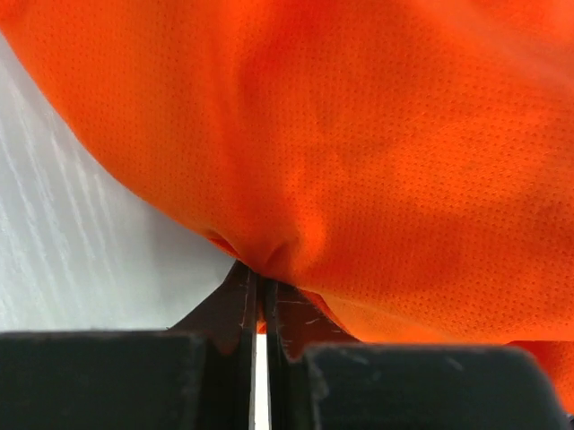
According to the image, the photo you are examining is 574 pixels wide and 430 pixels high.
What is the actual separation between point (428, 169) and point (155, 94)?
0.236 feet

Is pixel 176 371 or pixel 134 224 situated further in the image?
pixel 134 224

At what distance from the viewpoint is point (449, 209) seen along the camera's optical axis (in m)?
0.10

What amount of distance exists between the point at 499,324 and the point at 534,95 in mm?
57

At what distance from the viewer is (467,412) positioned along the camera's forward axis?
0.101 ft

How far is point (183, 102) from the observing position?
0.319ft

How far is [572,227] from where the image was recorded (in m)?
0.10

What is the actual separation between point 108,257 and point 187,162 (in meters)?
0.05

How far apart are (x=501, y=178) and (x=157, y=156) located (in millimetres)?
88

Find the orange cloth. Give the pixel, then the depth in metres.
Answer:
(269, 254), 0.113 metres

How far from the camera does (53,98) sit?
0.315 ft

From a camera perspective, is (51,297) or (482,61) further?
(51,297)

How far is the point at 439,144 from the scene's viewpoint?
0.324ft

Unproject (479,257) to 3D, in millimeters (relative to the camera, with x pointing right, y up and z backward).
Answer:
(49, -11, -101)

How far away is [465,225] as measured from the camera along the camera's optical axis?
0.10 meters

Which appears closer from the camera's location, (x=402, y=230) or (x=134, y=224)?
(x=402, y=230)

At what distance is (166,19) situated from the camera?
0.297 feet

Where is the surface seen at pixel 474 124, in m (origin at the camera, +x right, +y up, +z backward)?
(0.045, 0.022, -0.097)
